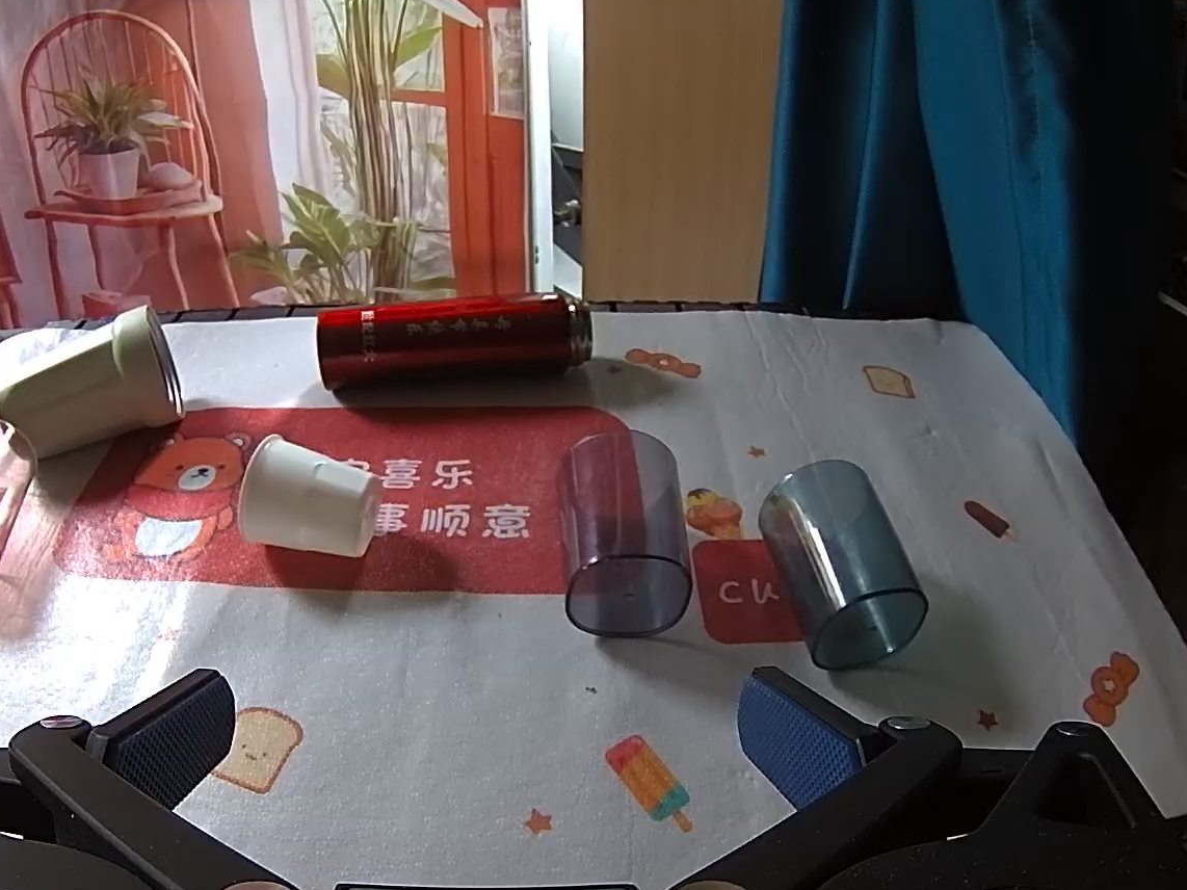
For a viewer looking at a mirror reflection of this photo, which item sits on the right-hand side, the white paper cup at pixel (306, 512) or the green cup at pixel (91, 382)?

The green cup

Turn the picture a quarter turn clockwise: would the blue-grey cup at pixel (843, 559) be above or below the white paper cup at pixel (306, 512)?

Below

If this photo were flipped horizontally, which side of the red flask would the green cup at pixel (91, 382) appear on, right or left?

Right

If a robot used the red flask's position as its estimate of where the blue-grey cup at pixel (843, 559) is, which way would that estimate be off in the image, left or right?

Left

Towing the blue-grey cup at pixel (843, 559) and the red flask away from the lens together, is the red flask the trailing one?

No

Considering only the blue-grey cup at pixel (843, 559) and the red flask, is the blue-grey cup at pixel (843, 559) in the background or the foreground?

The foreground

